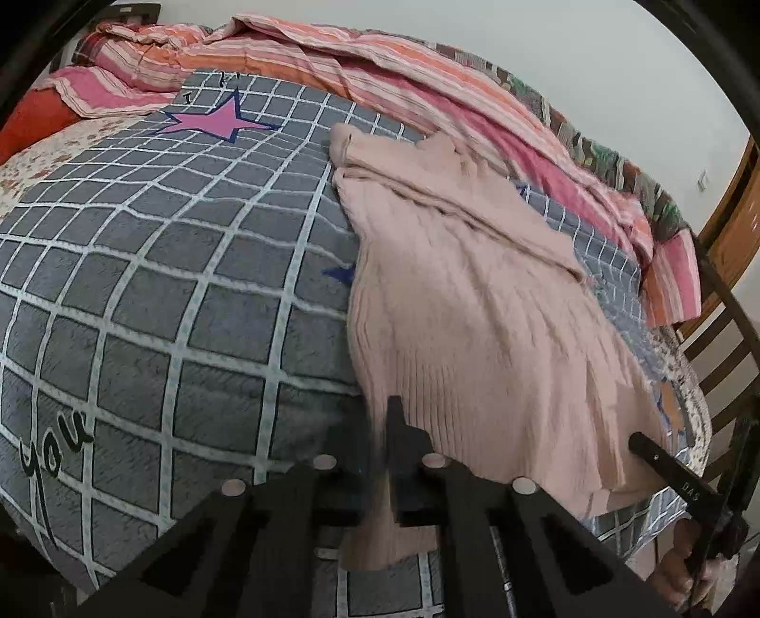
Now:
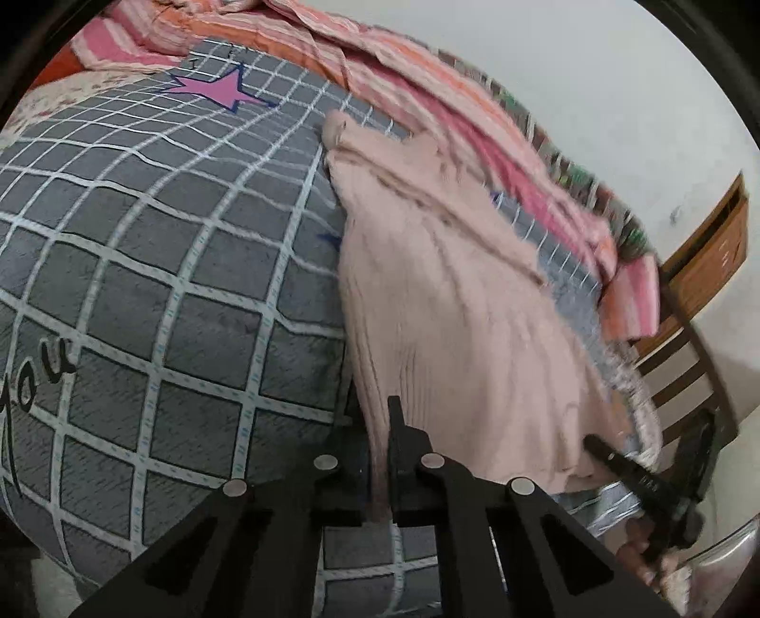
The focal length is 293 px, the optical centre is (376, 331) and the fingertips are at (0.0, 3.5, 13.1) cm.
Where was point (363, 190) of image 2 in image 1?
[377, 208]
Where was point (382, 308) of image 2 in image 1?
[403, 345]
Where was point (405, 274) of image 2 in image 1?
[429, 299]
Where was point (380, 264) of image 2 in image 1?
[399, 292]
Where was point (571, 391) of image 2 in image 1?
[611, 392]
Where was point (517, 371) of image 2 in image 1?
[560, 382]
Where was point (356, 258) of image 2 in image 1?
[370, 291]
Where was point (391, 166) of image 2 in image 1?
[405, 176]
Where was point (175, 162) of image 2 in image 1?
[168, 212]
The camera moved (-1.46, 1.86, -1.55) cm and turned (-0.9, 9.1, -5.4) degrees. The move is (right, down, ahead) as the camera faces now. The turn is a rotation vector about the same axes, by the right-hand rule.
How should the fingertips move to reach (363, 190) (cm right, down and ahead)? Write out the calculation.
In image 1: (377, 208)
Lens distortion: small
With the camera's turn undone = (377, 208) rotated by (0.9, -9.1, 5.4) degrees = (342, 200)
Parallax in x = 342 - 363 = -21 px
Pixels from centre = 342 - 376 = -34 px
Depth = (focal length * move right - pixels from centre * move ahead) / parallax = (293 * (-1.46) - (-34) * (-1.55)) / (-21) = (-427.78 - 52.7) / (-21) = -480.48 / (-21) = 22.9 cm
Right of the camera ~ -1.0 cm
Down from the camera ~ -11.9 cm
Offset = (right, down, depth) - fingertips = (-1.0, -11.9, 22.9) - (0.0, 3.5, 13.1) = (-1.0, -15.4, 9.8) cm
Would the fingertips close on that exact spot? no
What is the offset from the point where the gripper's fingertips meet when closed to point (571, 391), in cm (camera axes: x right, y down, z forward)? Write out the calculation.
In image 1: (611, 392)
Lens distortion: too large to triangulate
Depth by eye ~ 23.4 cm
Right of the camera ~ 18.9 cm
Down from the camera ~ 5.9 cm
Offset = (right, down, depth) - fingertips = (18.9, 5.9, 23.4) - (0.0, 3.5, 13.1) = (18.9, 2.4, 10.3) cm
Would the fingertips close on that exact spot? no
